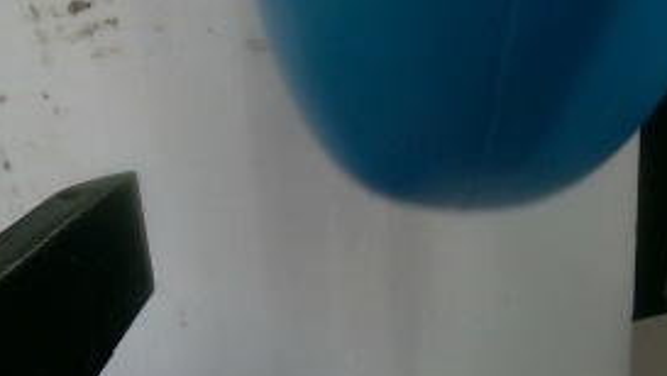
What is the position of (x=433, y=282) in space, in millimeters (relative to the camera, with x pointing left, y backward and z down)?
(-48, -255, 45)

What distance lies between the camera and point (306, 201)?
9.84 inches

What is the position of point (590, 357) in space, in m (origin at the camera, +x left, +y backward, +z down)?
(-0.127, -0.259, 0.084)

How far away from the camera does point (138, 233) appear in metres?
0.094

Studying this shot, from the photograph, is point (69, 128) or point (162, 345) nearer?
point (69, 128)

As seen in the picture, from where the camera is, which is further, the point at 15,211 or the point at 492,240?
the point at 15,211

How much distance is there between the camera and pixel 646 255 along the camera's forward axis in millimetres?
326

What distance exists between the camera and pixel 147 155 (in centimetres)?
25.1

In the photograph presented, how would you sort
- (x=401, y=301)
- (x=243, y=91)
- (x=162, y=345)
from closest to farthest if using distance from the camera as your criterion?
(x=243, y=91) → (x=401, y=301) → (x=162, y=345)

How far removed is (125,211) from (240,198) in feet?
0.537

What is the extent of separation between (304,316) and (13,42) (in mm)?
186

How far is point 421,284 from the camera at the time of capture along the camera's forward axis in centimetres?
25.6

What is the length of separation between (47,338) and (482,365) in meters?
0.235

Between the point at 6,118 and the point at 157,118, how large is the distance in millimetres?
74

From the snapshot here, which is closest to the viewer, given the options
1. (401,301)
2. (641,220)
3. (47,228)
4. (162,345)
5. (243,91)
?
(47,228)

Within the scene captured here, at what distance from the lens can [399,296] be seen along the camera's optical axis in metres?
0.259

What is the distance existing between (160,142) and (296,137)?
0.211 ft

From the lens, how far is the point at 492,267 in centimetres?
25.0

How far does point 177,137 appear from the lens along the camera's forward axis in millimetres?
248

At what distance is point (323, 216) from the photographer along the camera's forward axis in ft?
0.824

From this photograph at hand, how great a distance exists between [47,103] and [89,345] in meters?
0.204

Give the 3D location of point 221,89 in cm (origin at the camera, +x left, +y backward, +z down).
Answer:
(5.0, -23.9, -4.4)

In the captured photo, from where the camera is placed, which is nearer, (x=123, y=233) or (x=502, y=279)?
(x=123, y=233)
